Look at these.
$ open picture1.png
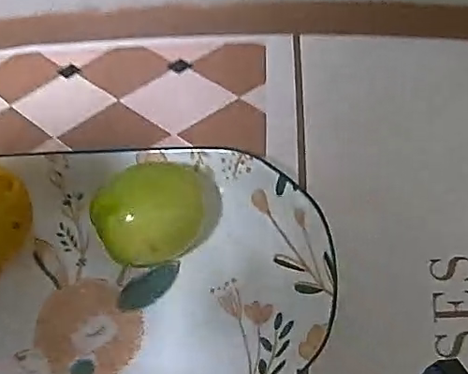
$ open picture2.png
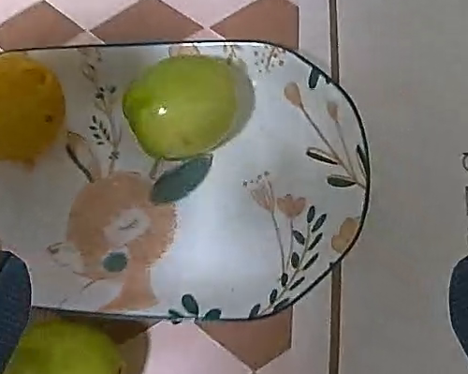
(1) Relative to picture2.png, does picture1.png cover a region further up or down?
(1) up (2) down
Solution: 1
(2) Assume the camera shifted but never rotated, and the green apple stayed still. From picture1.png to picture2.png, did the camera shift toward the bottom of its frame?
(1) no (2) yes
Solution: 2
